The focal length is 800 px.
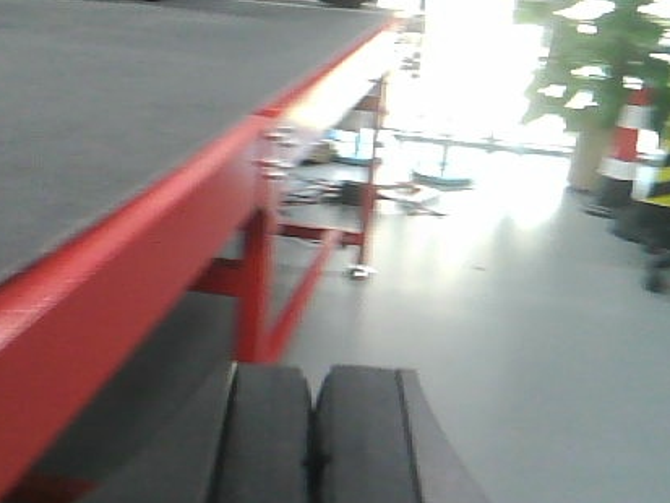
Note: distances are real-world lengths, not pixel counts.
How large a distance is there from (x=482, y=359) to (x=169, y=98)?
6.899ft

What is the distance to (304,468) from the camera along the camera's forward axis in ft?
0.321

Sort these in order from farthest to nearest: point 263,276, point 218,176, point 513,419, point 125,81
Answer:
point 513,419
point 263,276
point 125,81
point 218,176

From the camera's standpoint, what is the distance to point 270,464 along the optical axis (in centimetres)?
9.7

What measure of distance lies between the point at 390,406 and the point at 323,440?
0.041ft

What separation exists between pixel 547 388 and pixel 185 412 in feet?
8.624

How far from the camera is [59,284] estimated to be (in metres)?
0.427

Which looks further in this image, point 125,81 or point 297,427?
point 125,81

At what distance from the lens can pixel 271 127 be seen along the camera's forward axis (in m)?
0.850

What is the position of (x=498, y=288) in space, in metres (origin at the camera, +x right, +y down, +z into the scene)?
(0.686, 0.153, 3.406)

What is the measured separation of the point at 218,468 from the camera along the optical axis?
0.094 metres

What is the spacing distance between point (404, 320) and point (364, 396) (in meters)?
2.923

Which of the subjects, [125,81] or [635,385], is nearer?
[125,81]

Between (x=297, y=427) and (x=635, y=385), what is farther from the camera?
(x=635, y=385)

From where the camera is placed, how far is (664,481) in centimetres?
219.9

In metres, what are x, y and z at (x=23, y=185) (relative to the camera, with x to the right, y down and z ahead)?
(-0.221, -0.047, 0.562)

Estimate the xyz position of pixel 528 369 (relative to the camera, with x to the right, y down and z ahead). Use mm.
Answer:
(645, 394, 2729)

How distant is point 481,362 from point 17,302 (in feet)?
8.049

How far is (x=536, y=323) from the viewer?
3.068 m

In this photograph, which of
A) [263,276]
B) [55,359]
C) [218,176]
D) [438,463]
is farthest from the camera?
[263,276]

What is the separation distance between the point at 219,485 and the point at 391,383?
3.3 cm

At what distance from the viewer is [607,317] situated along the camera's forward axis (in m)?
3.219

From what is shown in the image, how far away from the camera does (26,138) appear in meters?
0.686
